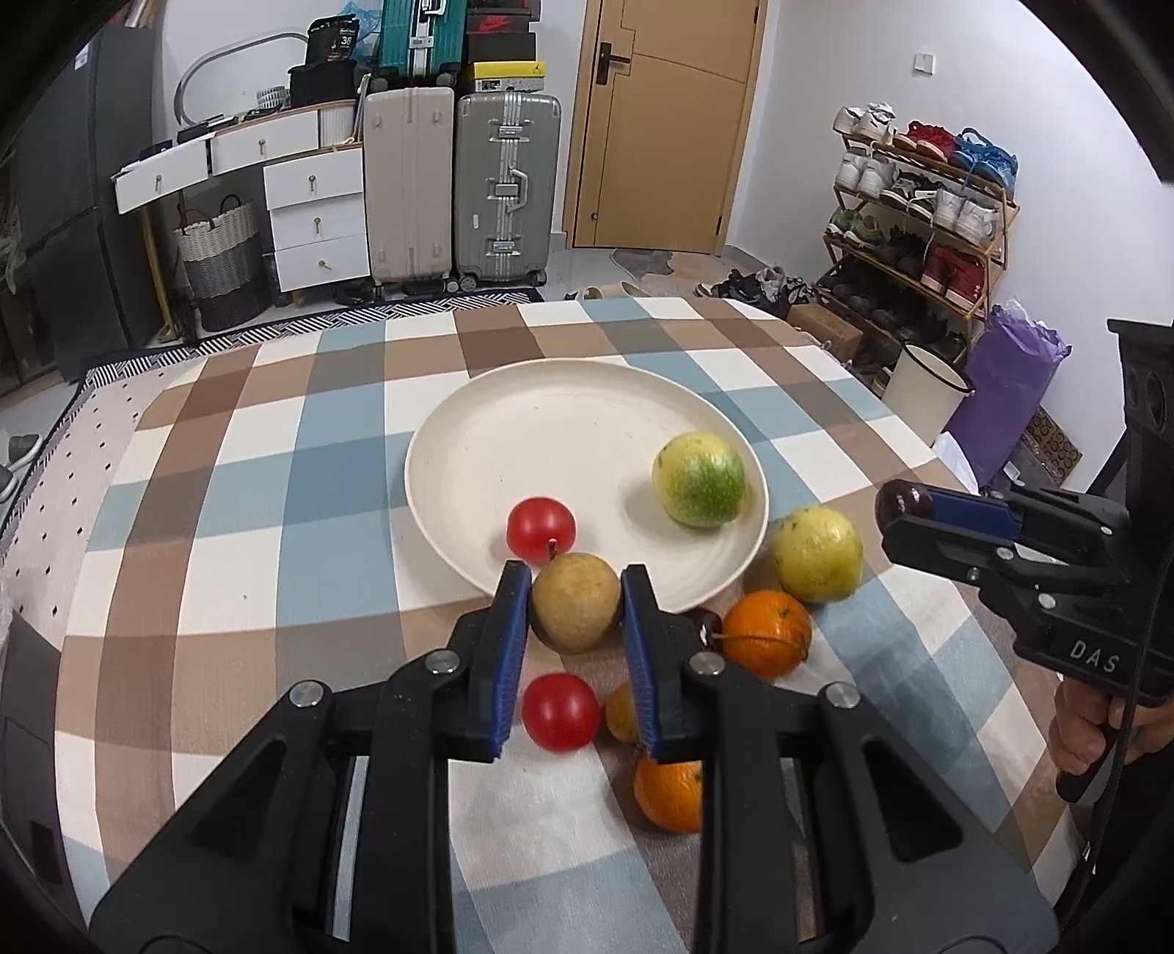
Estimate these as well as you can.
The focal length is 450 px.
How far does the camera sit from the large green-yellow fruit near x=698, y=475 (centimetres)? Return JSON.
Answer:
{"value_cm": 24.9}
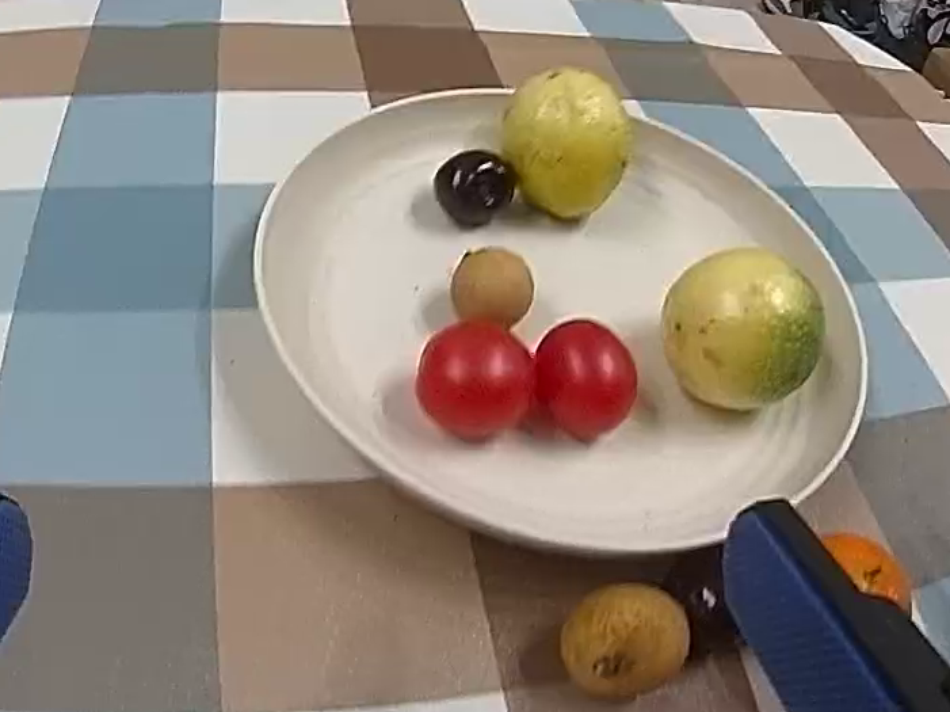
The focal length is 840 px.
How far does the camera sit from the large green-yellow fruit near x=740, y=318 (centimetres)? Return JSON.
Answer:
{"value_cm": 25.6}
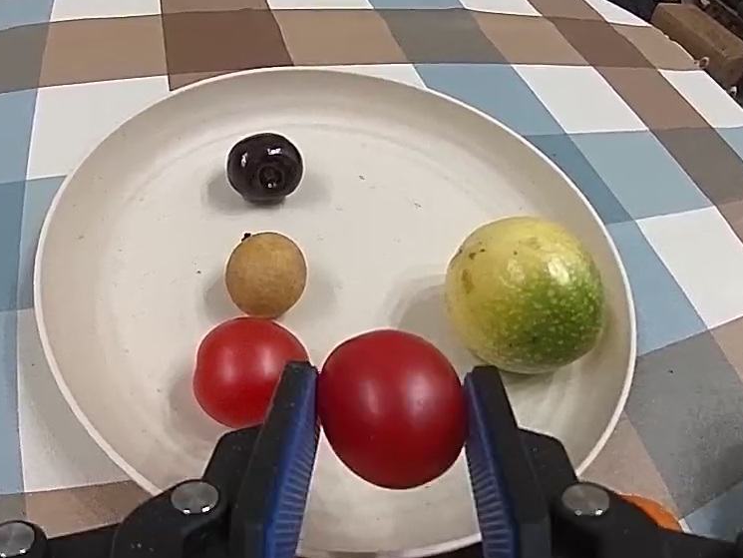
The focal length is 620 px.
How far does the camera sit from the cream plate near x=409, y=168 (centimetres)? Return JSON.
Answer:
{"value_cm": 29.8}
